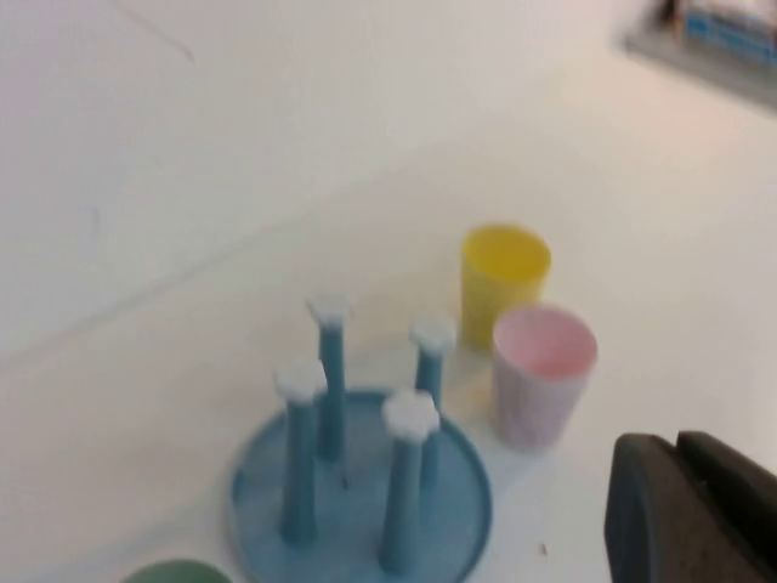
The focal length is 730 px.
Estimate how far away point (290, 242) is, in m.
0.775
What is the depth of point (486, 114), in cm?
99.9
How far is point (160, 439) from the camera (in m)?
0.576
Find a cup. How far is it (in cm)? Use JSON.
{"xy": [543, 345], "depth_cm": 58.3}
